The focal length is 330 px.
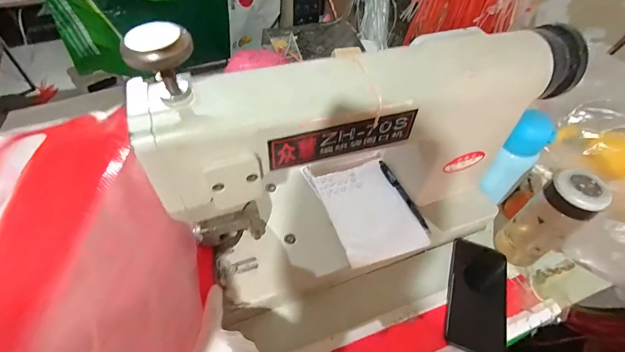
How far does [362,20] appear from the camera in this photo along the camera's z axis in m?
1.51

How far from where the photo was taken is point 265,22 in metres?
1.56

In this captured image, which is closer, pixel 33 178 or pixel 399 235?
pixel 33 178

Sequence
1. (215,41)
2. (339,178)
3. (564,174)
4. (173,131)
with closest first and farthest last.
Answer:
(173,131)
(564,174)
(339,178)
(215,41)

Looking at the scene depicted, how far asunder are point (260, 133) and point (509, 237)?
437mm

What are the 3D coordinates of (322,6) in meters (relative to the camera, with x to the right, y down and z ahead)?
(0.058, -0.972, 1.867)

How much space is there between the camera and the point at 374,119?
1.105 feet

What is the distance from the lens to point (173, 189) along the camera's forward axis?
1.026ft

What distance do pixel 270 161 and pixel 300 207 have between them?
0.633ft

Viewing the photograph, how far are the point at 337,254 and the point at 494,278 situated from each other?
0.31 m

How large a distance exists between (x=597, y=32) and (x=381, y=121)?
2.367 feet

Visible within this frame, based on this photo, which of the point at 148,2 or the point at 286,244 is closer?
the point at 286,244

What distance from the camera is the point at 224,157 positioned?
297 millimetres

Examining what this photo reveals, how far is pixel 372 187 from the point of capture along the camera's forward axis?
528 mm

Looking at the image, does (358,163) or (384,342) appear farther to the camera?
(358,163)

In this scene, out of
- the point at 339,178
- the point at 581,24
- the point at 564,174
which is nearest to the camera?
the point at 564,174

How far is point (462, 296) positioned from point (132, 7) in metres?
1.50

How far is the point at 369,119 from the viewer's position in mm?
335

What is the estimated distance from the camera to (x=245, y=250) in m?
0.46

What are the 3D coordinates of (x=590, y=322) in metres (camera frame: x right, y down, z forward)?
(0.757, 0.400, 0.888)

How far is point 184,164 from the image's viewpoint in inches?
11.34

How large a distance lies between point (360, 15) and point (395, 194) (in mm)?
1253

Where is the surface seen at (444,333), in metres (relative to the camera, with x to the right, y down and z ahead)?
(0.182, 0.217, 0.449)
